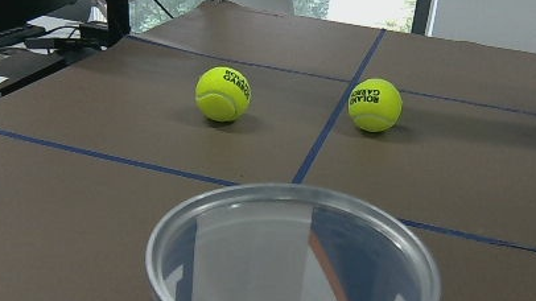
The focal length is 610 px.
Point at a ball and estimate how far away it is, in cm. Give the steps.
Position in the image: (222, 93)
Endpoints: (223, 66), (223, 122)
Size in the image = 122 - 66 = 56 px
Physical size ≈ 6.8 cm
Depth = focal length · physical size / size in the image = 610 · 6.8 / 56 = 74.1 cm
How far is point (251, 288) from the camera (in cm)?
20.6
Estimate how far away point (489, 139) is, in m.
0.818
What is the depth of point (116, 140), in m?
0.697
